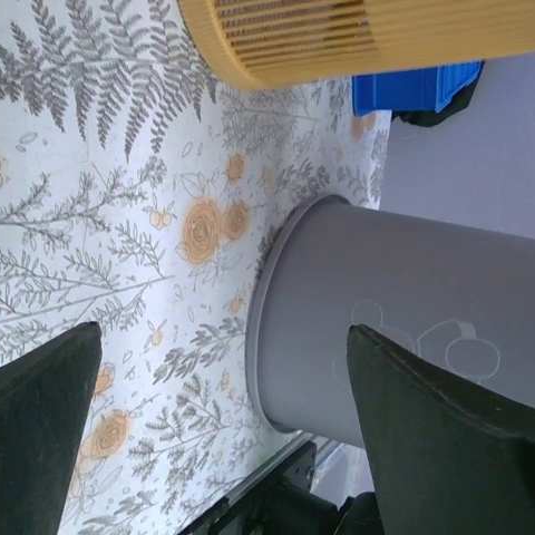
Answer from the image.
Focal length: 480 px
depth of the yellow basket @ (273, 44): 0.279 m.
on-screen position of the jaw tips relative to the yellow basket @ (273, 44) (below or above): Below.
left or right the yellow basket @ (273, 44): Right.
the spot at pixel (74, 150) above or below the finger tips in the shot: Above.
